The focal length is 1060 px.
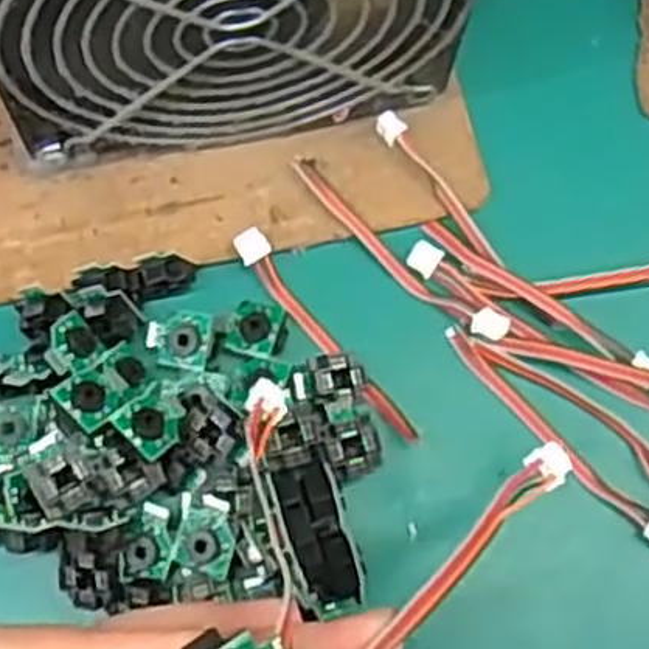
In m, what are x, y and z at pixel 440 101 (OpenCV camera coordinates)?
(0.034, -0.065, 0.309)

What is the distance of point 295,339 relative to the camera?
0.948 ft

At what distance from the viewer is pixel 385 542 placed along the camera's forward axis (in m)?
0.27

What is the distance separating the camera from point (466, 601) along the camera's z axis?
274mm

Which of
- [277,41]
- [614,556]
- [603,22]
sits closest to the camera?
[277,41]

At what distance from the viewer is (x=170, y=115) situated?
27.8 cm

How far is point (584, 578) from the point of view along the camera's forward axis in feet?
0.91

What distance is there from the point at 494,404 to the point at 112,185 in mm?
121

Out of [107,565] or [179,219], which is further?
[179,219]

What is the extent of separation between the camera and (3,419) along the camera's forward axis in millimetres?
269

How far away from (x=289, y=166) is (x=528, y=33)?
3.36 inches

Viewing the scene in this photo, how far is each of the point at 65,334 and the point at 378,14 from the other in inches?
4.34

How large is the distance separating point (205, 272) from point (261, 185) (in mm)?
30

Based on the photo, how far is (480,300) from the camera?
291 mm

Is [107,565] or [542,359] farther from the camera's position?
[542,359]

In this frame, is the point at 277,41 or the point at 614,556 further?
the point at 614,556

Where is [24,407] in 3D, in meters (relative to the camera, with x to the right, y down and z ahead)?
(-0.076, 0.021, 0.270)

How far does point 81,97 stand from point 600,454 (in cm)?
16.2

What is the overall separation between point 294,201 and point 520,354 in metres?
0.07

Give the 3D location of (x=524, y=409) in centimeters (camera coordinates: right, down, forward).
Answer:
(5.2, 2.2, 28.8)

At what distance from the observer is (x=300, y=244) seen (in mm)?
296

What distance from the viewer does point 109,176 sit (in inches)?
11.72

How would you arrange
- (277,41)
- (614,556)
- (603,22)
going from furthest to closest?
1. (603,22)
2. (614,556)
3. (277,41)
